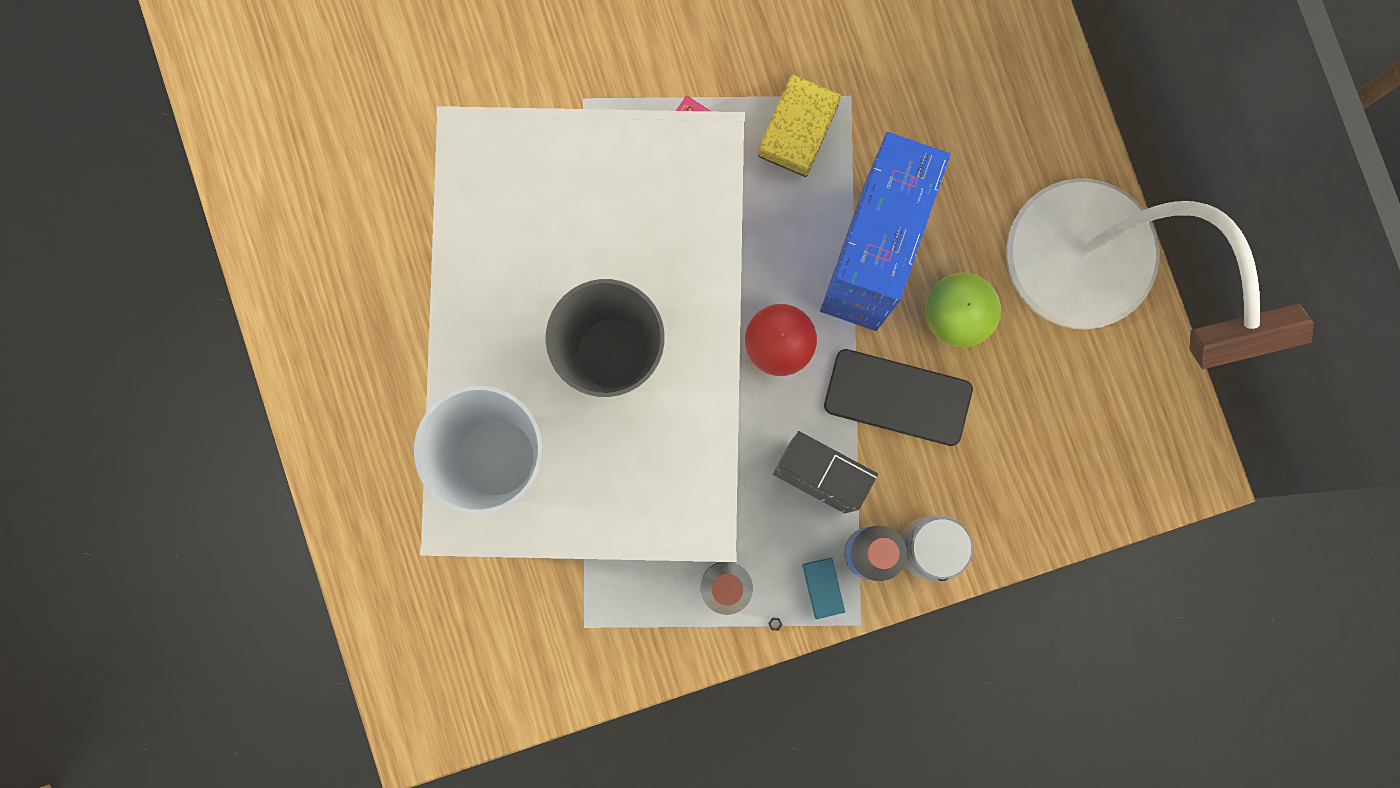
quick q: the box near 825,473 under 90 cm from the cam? No
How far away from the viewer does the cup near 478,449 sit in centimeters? 123 cm
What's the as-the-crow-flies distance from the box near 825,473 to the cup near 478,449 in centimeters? 43 cm
